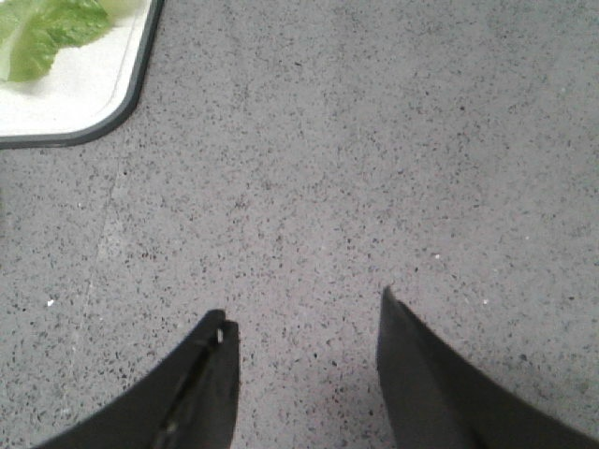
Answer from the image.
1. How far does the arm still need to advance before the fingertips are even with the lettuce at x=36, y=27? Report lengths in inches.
11.4 in.
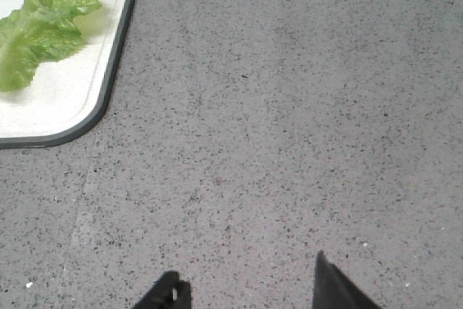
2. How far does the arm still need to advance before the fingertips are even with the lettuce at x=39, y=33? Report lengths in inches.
12.2 in.
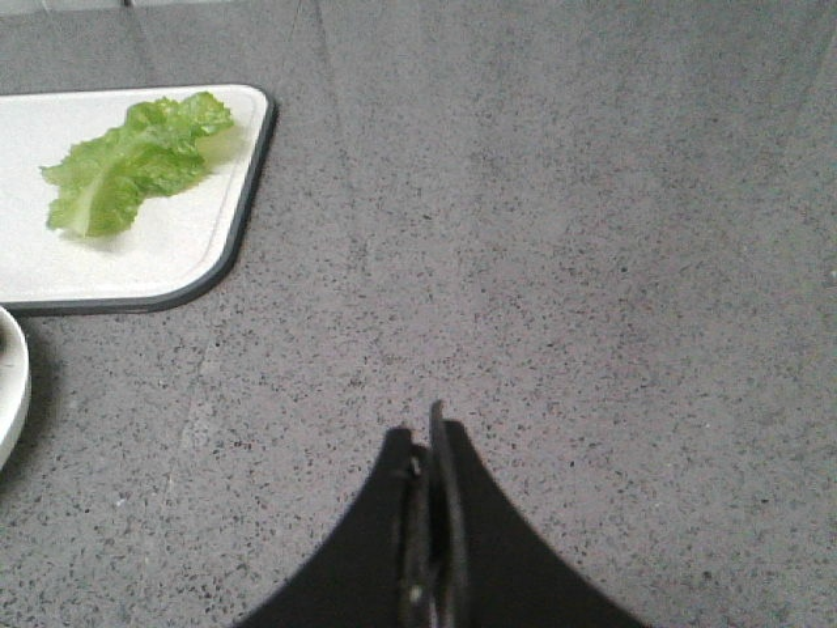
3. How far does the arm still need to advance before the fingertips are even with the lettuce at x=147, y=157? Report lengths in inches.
13.7 in.
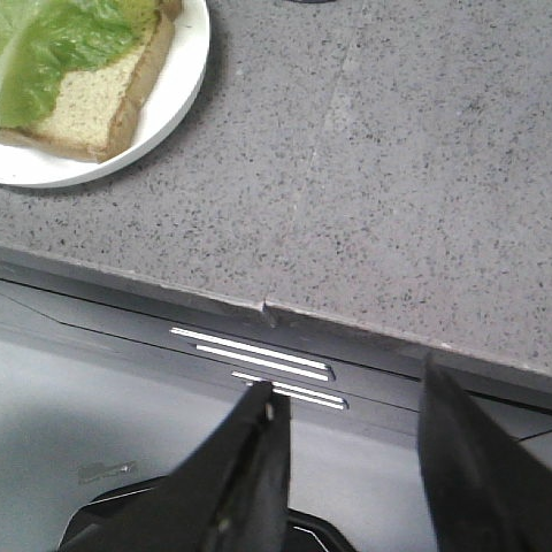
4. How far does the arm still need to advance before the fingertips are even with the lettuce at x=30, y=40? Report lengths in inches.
9.7 in.
